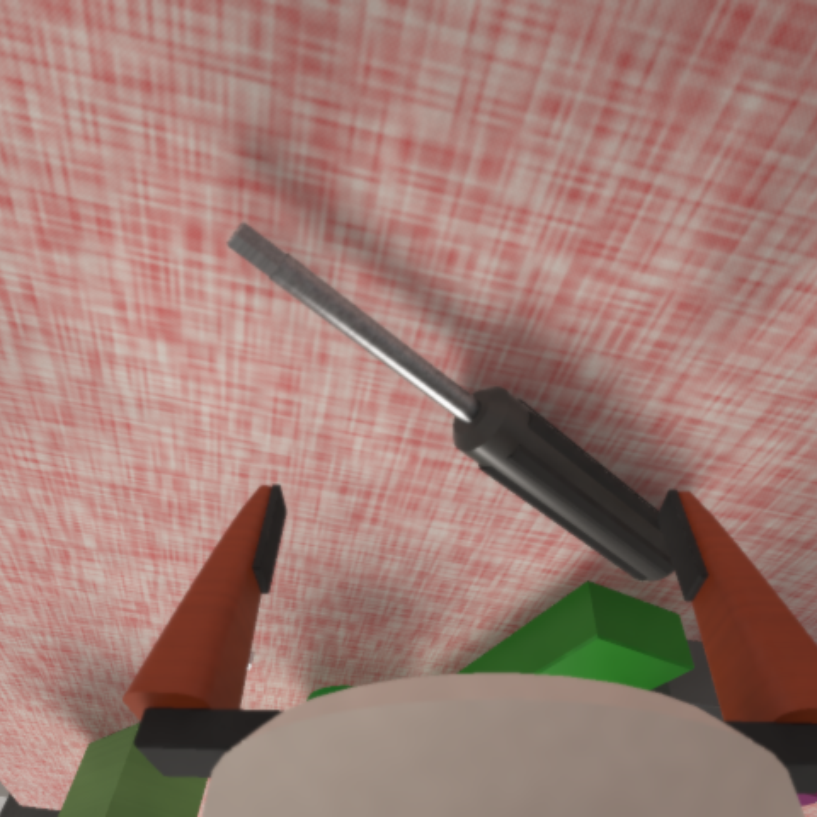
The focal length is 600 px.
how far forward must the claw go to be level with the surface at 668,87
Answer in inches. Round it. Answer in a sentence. I'd say 1 in.
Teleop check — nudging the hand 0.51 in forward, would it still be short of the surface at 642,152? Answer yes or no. yes
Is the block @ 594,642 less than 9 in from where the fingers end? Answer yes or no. yes
